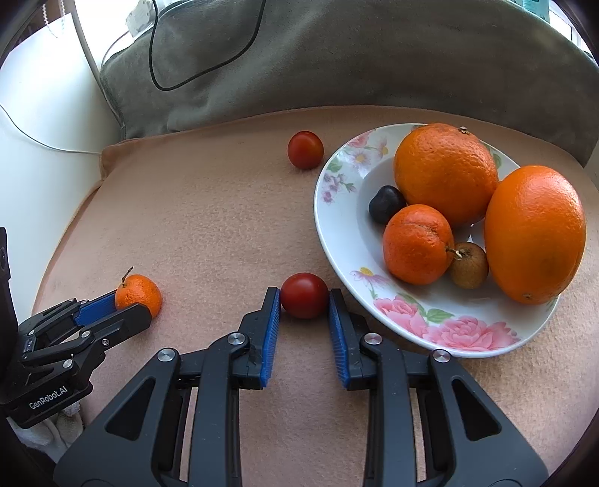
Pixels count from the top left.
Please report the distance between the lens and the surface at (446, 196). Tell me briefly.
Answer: It's 10.2 cm away.
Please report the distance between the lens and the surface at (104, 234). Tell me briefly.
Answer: It's 20.8 cm away.
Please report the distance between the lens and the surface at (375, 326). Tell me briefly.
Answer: It's 11.0 cm away.
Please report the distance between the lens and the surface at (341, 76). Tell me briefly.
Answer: It's 18.7 cm away.
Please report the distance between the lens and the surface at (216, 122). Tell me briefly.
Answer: It's 26.4 cm away.
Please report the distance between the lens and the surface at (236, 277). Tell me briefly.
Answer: It's 14.4 cm away.
